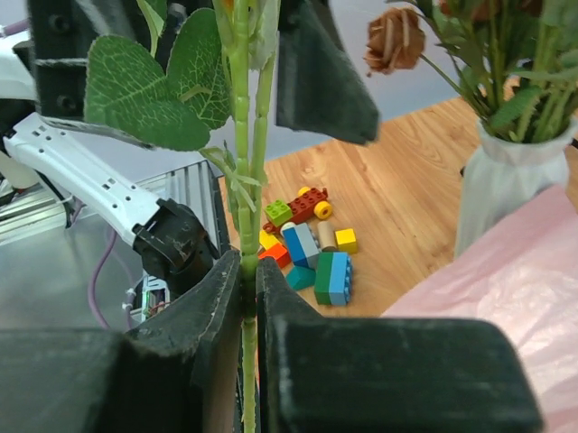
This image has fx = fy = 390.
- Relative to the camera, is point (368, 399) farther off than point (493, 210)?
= no
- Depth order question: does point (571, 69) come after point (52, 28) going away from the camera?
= yes
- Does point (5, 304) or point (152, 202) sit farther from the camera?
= point (5, 304)
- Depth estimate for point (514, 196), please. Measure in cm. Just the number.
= 33.3
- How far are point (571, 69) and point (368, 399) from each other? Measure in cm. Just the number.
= 30.0
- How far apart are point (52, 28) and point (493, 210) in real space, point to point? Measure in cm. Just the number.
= 34.7
